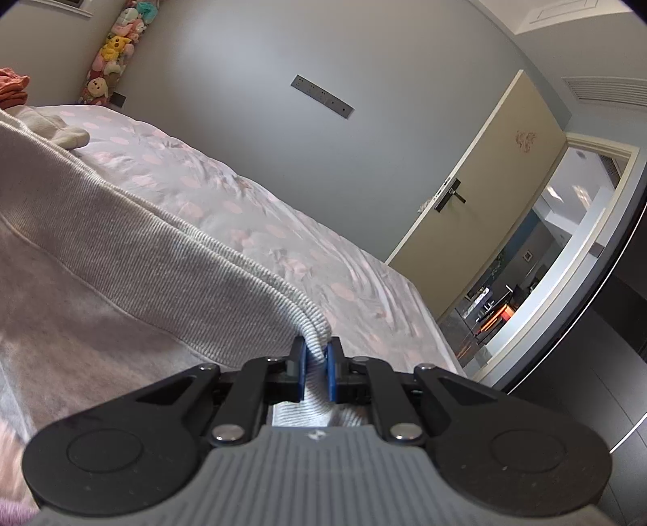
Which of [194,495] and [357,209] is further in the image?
[357,209]

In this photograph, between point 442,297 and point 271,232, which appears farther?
point 442,297

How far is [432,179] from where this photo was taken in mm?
1889

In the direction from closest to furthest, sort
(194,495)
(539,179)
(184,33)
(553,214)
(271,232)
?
(194,495) < (271,232) < (184,33) < (539,179) < (553,214)

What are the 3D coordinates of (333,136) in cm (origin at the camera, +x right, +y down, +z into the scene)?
(10.0, -87.1, 181.2)

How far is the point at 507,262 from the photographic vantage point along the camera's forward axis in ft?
14.772

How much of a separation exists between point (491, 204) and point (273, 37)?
73.42 inches

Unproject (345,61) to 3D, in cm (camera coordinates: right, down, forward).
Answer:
(17.7, -135.0, 159.4)

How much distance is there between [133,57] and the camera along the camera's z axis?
1.430m

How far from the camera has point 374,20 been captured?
4.754 feet

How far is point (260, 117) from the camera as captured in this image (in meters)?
1.736

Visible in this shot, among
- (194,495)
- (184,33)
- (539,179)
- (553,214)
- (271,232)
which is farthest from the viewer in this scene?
(553,214)

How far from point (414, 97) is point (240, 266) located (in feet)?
6.682

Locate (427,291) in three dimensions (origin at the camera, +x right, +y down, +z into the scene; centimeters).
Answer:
(81.3, 13.5, 215.0)

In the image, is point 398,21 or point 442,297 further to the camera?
point 442,297

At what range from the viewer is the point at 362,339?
665 mm

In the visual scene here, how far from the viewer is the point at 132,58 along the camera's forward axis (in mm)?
1429

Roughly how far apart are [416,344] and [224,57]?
197.0cm

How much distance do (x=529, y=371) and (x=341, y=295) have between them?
4.723ft

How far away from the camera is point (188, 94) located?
5.334ft

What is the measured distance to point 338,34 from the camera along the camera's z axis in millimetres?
1504

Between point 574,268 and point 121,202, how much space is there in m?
2.023

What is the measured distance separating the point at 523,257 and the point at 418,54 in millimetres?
4276
